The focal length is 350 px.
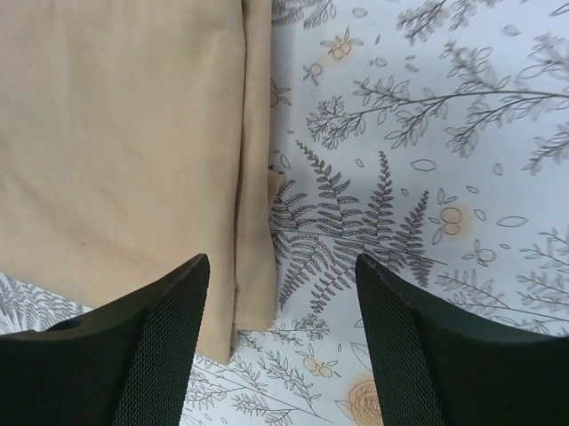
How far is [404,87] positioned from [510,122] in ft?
0.151

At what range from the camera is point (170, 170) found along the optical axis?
0.617 feet

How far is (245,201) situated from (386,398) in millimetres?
109

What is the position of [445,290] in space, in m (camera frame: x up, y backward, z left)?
(-0.037, -0.173, -0.080)

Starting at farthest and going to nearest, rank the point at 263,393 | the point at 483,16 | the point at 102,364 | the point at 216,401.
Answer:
the point at 216,401
the point at 263,393
the point at 483,16
the point at 102,364

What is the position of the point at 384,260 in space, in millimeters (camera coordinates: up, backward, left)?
(-23, -181, -52)

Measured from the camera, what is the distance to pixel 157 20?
0.172m

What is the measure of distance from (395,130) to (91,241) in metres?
0.203

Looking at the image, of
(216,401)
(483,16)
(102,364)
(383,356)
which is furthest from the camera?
(216,401)

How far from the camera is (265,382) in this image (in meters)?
0.238

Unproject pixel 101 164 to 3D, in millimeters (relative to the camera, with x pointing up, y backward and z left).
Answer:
(33, -215, 114)

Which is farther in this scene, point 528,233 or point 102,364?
point 528,233

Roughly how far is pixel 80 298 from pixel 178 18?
0.641 feet

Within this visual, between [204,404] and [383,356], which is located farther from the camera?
[204,404]

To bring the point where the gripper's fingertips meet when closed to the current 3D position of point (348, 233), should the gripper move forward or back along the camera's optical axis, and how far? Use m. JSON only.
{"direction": "forward", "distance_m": 0.036}

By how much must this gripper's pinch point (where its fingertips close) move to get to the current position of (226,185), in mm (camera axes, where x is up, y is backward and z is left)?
(35, -23, 27)

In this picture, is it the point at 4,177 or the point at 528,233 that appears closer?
the point at 528,233

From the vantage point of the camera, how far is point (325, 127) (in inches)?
6.89

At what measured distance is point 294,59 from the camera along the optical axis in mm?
172

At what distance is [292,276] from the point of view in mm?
206

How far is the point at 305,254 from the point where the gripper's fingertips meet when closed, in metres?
0.052

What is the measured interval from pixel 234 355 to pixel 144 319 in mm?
176

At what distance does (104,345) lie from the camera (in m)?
0.065

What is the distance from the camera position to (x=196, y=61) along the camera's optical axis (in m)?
0.167

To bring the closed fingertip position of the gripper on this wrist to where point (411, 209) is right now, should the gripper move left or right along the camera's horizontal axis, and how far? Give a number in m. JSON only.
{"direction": "right", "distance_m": 0.063}

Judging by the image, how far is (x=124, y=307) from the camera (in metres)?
0.089

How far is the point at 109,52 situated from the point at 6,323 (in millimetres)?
332
